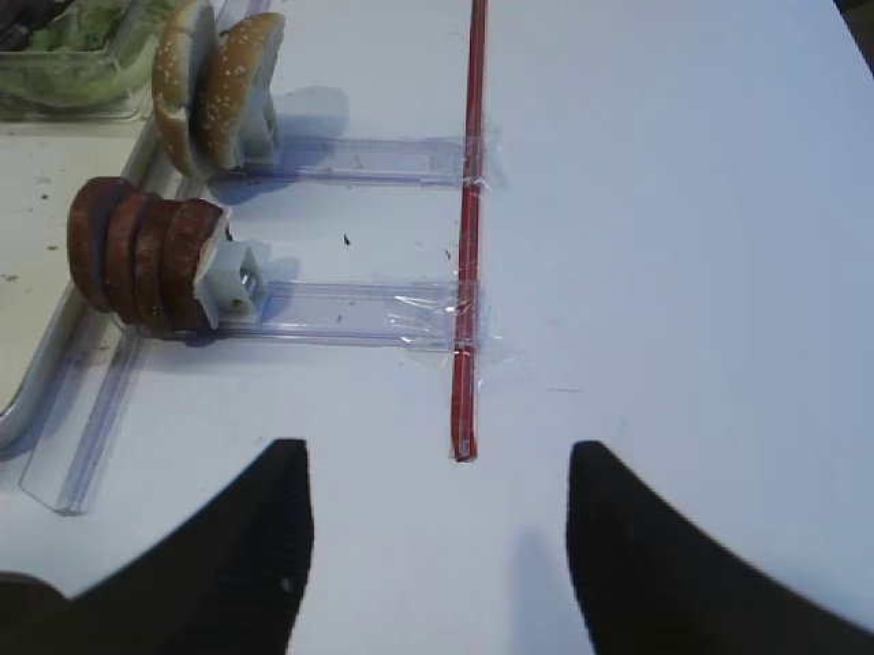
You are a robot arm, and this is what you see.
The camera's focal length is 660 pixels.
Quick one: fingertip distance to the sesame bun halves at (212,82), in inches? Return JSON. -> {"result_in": 11.1}
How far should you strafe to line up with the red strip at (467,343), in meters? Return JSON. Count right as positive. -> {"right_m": 0.015}
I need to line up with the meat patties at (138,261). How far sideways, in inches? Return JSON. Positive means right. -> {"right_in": -5.1}
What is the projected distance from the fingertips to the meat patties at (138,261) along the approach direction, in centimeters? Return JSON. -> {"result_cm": 18.1}
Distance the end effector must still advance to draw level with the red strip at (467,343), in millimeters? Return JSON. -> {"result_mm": 203}
